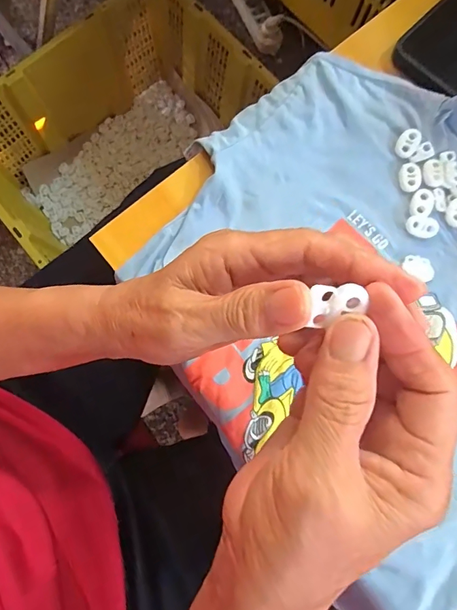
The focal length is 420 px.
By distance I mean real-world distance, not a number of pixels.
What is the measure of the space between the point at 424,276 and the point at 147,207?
215 millimetres

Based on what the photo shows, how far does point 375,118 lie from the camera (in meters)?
0.337

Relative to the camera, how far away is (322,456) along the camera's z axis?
157mm

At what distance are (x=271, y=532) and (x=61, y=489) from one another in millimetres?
235

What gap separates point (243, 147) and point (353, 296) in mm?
201

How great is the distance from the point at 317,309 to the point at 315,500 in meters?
0.068

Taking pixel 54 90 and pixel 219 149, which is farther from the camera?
pixel 54 90

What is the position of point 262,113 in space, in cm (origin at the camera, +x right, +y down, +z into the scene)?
(2.6, -15.4, 33.4)

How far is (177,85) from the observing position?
85.7 cm

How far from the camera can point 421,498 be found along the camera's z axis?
0.535 ft

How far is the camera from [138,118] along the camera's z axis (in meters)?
0.868

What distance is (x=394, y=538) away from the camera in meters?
0.165

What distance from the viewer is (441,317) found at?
318mm

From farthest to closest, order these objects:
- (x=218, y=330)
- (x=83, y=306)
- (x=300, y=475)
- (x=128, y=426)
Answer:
(x=128, y=426), (x=83, y=306), (x=218, y=330), (x=300, y=475)

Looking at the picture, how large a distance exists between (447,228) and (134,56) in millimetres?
725

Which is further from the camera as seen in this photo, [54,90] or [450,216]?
[54,90]

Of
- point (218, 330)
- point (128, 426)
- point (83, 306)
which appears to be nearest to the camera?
point (218, 330)

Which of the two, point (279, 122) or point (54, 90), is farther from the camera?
point (54, 90)

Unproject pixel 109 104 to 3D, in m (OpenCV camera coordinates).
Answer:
(-0.252, -0.420, 0.839)

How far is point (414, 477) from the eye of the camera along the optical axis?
166 millimetres

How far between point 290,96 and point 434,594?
1.186 ft

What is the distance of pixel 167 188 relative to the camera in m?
0.327

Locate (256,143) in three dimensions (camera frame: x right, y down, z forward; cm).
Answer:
(2.1, -12.8, 32.9)
